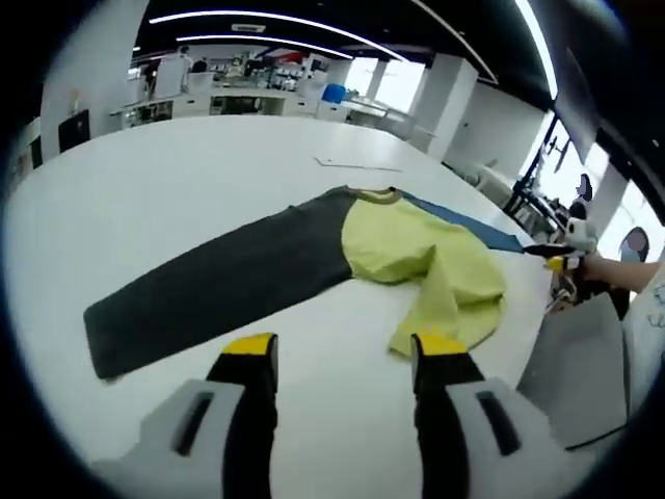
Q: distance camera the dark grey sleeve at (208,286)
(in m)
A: 0.187 m
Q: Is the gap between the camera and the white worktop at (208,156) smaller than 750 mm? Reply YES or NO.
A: YES
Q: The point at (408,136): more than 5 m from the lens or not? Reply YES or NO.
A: NO
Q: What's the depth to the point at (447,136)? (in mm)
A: 3862 mm
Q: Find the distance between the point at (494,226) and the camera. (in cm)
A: 55.8 cm
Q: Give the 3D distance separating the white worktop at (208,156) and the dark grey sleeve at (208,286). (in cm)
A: 37.1 cm
